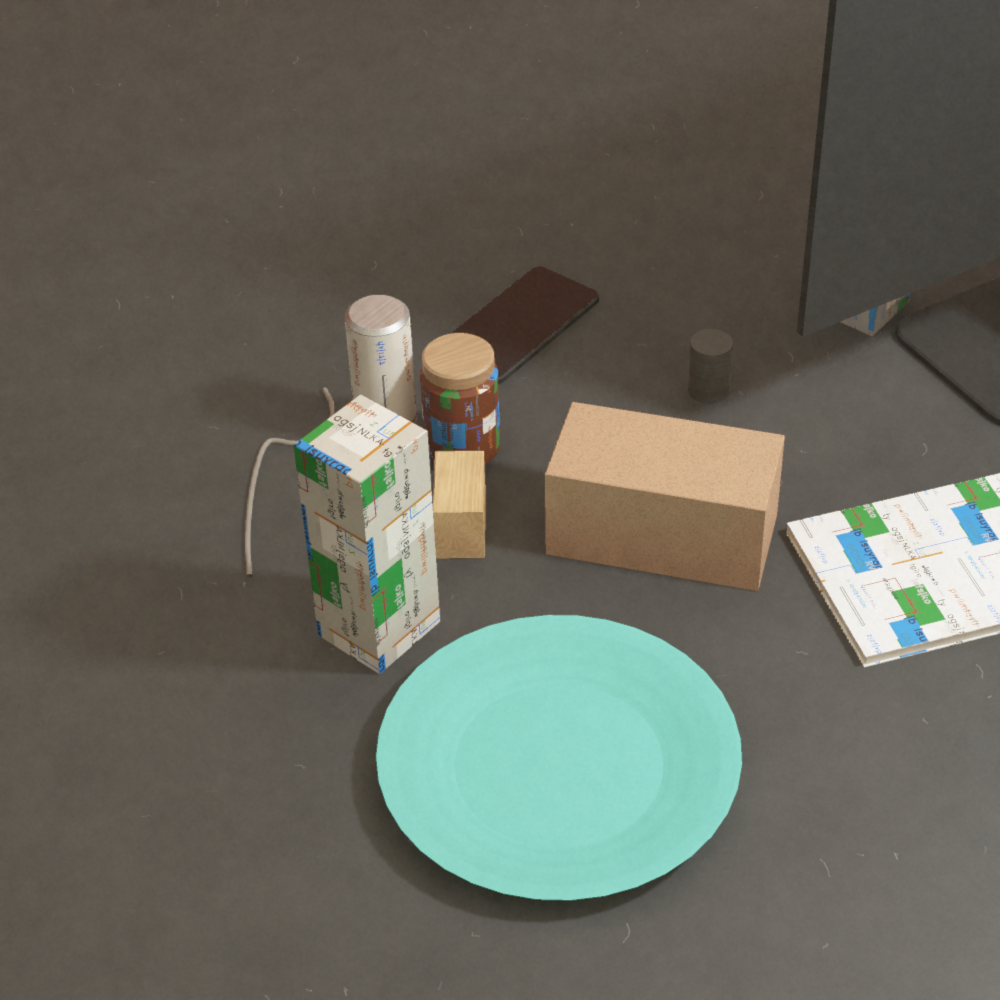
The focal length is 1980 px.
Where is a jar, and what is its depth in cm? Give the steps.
Pixel: (460, 395)
Endpoints: (457, 333), (461, 450)
Apparent size = sqrt((461 - 457)^2 + (450 - 333)^2) = 117 px
Real size ≈ 9.7 cm
Depth = focal length * real size / apparent size = 1980 * 9.7 / 117 = 164.2 cm
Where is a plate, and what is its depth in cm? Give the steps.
Pixel: (559, 757)
Endpoints: (376, 757), (741, 757)
Apparent size = 741 - 376 = 365 px
Real size ≈ 26.1 cm
Depth = focal length * real size / apparent size = 1980 * 26.1 / 365 = 141.6 cm
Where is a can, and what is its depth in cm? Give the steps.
Pixel: (382, 353)
Endpoints: (349, 363), (412, 359)
Apparent size = sqrt((412 - 349)^2 + (363 - 359)^2) = 63 px
Real size ≈ 5.3 cm
Depth = focal length * real size / apparent size = 1980 * 5.3 / 63 = 166.6 cm
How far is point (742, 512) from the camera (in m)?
1.51
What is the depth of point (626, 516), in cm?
154.4
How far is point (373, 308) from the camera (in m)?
1.62
